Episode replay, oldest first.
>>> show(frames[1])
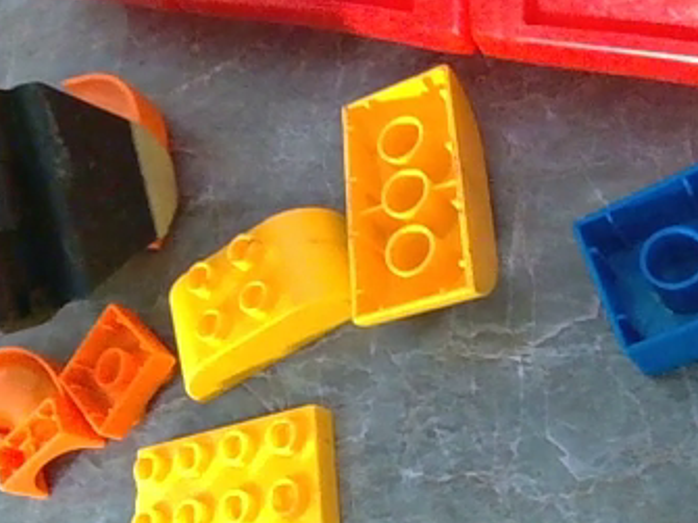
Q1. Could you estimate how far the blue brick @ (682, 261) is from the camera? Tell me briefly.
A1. I'd estimate 6.7 inches.

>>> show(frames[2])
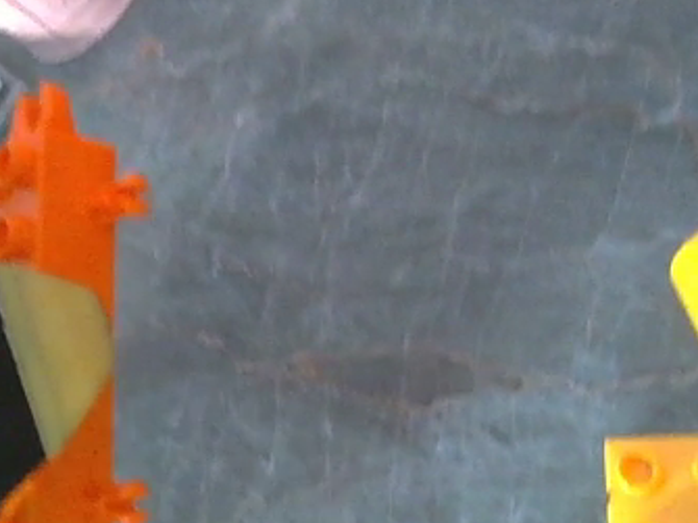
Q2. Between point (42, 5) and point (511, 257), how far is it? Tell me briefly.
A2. Approximately 9.9 inches.

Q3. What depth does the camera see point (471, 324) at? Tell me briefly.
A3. Its depth is about 8.9 inches.

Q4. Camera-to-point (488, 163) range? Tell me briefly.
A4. Around 9.5 inches.

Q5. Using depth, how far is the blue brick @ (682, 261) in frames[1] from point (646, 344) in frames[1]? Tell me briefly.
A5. Just about 0.9 inches.

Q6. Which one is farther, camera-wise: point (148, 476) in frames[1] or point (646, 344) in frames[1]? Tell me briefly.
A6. The farther one is point (148, 476) in frames[1].

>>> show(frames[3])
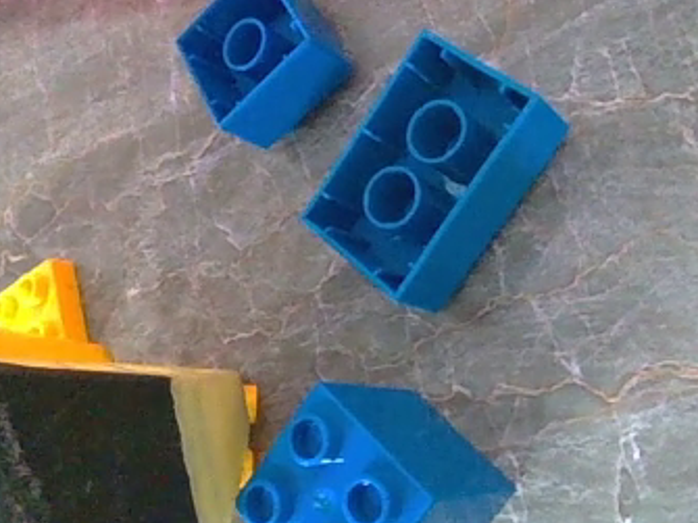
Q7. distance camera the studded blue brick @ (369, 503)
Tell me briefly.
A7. Looks like 5.5 inches.

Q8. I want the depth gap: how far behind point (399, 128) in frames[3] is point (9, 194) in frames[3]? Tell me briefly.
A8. 3.9 inches behind.

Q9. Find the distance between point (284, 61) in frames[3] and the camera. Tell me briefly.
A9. About 7.4 inches from the camera.

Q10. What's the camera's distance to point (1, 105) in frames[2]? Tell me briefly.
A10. Estimated at 15.3 inches.

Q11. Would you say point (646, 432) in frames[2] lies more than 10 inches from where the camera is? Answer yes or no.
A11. no

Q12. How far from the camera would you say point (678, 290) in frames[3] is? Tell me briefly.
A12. About 6.2 inches from the camera.

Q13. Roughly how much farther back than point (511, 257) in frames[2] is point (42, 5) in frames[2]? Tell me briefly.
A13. About 5.2 inches further away.

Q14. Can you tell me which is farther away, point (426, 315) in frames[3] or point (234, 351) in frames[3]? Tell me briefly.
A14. Point (234, 351) in frames[3] is further away.

